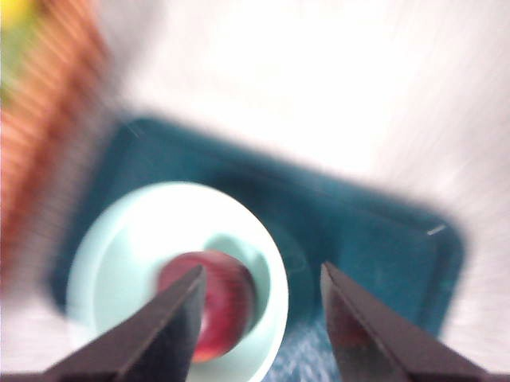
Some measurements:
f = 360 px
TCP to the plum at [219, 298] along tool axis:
56 mm
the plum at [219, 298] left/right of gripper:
Left
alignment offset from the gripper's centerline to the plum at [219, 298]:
Left 24 mm / down 54 mm
